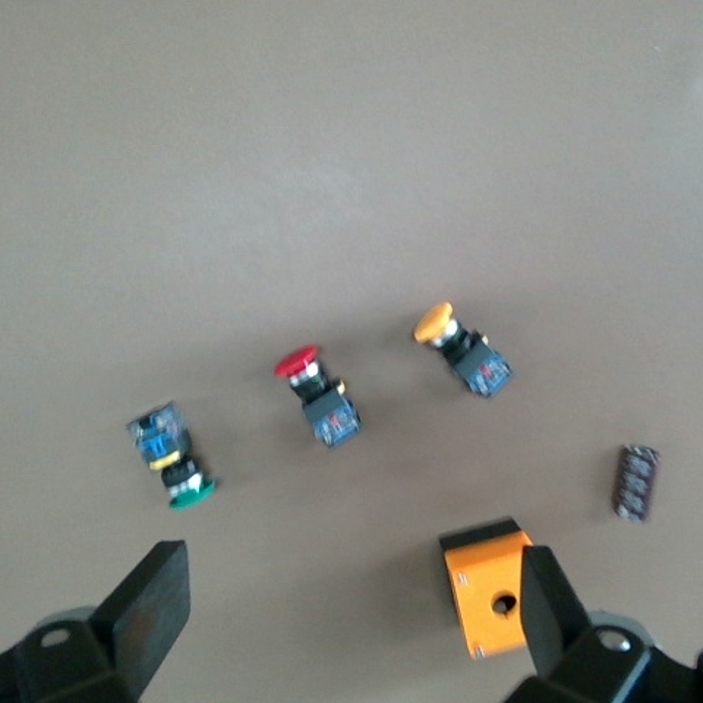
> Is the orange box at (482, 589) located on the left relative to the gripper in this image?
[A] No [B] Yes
A
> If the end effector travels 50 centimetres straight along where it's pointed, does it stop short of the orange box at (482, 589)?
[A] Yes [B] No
B
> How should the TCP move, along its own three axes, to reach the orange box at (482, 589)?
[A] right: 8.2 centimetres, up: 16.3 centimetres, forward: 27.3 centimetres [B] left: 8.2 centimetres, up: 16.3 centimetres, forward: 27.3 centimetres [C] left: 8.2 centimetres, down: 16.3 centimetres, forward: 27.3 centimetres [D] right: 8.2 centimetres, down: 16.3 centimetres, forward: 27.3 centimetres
D
